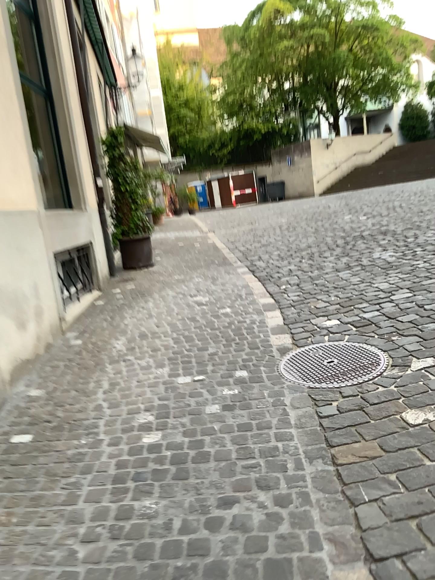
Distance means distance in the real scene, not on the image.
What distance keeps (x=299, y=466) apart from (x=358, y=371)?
1.03 meters

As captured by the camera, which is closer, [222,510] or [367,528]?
[367,528]

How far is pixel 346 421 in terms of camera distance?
8.29 feet

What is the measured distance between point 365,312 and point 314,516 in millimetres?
2432

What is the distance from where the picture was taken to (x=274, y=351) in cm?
362

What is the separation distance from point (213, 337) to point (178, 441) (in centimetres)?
155

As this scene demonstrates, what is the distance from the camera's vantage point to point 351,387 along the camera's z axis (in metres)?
2.87

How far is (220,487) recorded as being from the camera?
2.13 m

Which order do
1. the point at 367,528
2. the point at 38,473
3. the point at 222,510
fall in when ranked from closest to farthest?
the point at 367,528 < the point at 222,510 < the point at 38,473

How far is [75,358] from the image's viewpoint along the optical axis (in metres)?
3.86

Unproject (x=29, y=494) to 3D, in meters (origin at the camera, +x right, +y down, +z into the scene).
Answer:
(-0.88, 0.95, 2.24)

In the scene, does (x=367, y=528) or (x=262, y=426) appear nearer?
(x=367, y=528)

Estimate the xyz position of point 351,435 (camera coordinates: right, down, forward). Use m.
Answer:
(0.66, 0.73, 2.41)

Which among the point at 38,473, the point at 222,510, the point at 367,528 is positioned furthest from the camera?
the point at 38,473

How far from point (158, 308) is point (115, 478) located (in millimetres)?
2798

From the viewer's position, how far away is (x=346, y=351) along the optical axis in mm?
3381

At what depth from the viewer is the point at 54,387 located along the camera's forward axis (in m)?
3.34

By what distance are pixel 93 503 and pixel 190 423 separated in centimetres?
70

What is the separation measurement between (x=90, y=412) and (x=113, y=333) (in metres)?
1.49

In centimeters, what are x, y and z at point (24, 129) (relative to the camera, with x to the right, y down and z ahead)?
(-161, -132, 402)

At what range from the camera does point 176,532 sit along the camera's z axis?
1.90m

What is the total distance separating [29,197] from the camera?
156 inches
